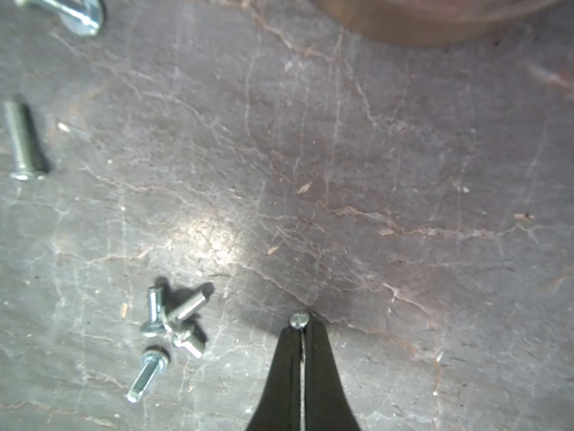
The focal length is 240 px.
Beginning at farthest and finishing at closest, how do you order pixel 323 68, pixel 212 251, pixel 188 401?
pixel 188 401 → pixel 212 251 → pixel 323 68

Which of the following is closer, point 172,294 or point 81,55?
point 81,55

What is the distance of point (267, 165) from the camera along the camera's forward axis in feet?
0.266

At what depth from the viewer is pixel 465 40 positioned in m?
0.066

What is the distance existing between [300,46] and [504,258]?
9.9cm

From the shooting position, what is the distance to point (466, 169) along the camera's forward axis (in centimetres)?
7.6

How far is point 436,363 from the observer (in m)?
0.101

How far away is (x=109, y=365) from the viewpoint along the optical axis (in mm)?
112

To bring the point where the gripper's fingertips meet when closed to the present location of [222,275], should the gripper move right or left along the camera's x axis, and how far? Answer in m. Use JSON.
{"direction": "left", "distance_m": 0.031}

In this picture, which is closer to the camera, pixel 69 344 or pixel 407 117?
pixel 407 117

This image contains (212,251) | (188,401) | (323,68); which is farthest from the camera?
(188,401)

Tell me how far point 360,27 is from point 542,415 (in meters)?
0.173

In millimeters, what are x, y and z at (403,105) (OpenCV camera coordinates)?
(36, -32, 72)

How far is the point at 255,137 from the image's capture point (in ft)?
0.258

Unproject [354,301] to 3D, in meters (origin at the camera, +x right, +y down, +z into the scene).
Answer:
(0.027, 0.031, 0.095)

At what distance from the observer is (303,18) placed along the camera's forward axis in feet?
0.222

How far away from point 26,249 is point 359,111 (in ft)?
0.425

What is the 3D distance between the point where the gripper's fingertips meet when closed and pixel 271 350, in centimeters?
1.6

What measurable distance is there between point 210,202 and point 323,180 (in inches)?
1.58

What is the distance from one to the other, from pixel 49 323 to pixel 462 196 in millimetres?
167

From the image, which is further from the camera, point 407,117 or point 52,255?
point 52,255

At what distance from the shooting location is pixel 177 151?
3.22 inches

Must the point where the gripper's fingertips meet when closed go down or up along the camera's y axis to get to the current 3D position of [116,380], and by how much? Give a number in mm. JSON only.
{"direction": "down", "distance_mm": 20}

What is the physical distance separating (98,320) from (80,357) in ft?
0.072

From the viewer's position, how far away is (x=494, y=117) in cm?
7.1

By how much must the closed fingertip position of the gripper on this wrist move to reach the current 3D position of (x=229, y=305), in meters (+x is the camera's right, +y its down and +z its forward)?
(-0.029, -0.014, 0.003)

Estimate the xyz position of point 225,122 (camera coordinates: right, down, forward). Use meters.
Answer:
(-0.019, -0.028, 0.078)
